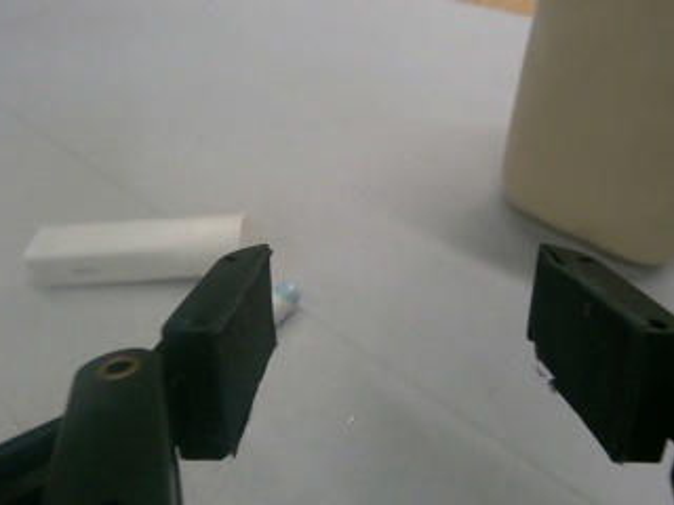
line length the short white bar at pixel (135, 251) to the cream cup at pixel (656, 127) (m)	0.188
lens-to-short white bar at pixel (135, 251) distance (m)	0.182
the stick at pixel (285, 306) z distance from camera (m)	0.173
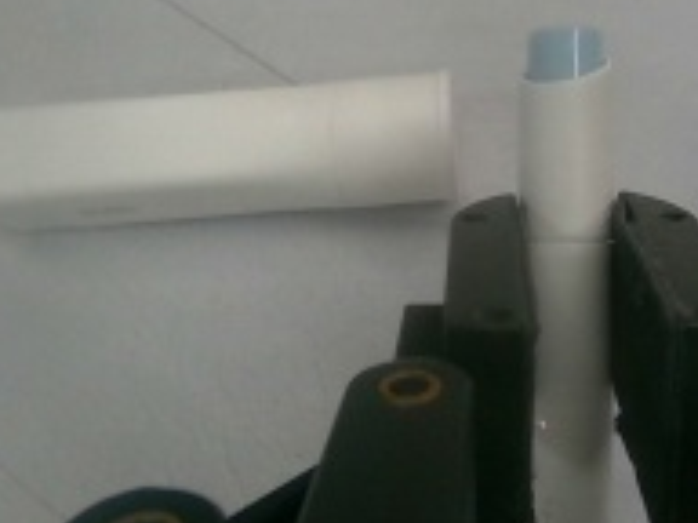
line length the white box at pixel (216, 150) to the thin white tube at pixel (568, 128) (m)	0.074
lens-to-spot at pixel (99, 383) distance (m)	0.162
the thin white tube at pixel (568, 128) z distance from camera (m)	0.089
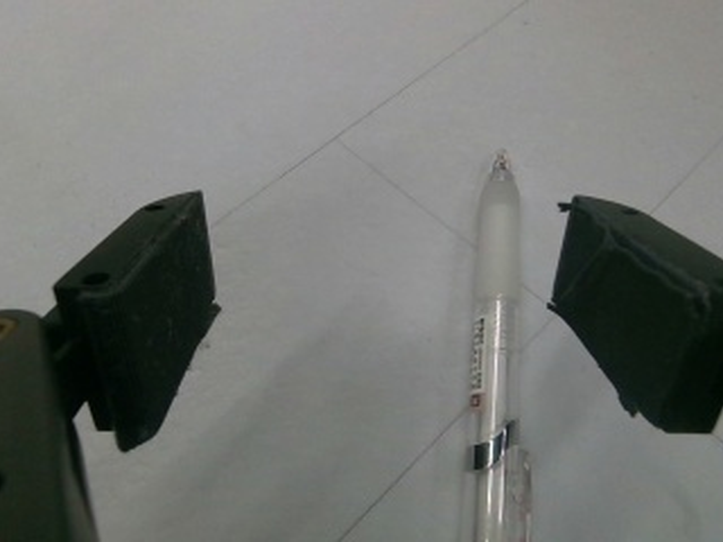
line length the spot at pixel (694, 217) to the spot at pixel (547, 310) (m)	0.056
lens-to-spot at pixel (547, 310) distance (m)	0.137
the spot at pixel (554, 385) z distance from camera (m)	0.126
